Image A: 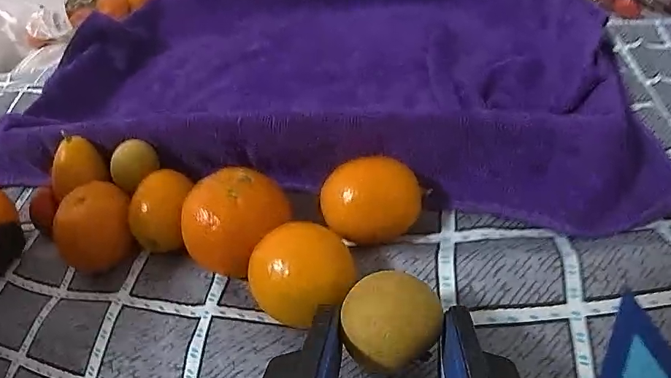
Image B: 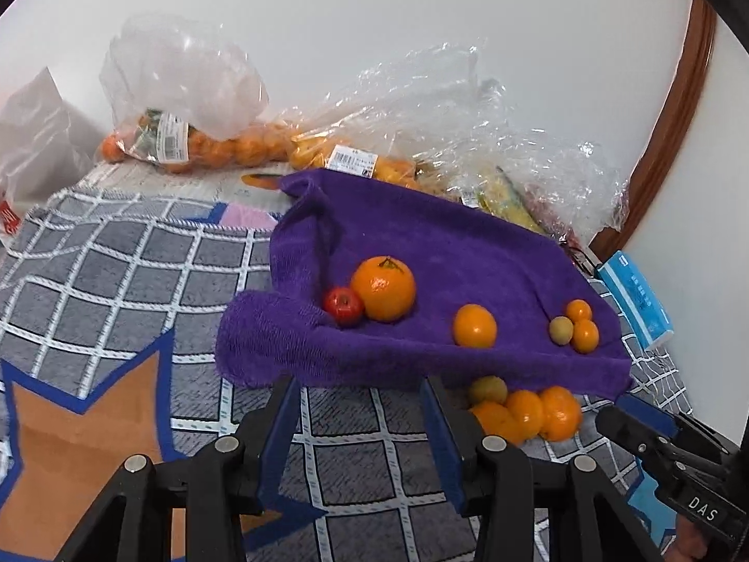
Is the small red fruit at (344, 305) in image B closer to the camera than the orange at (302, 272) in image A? No.
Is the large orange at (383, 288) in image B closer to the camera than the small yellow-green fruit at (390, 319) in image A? No.
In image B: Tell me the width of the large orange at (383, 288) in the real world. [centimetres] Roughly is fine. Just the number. 4
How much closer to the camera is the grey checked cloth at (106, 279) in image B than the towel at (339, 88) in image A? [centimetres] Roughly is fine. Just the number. 7
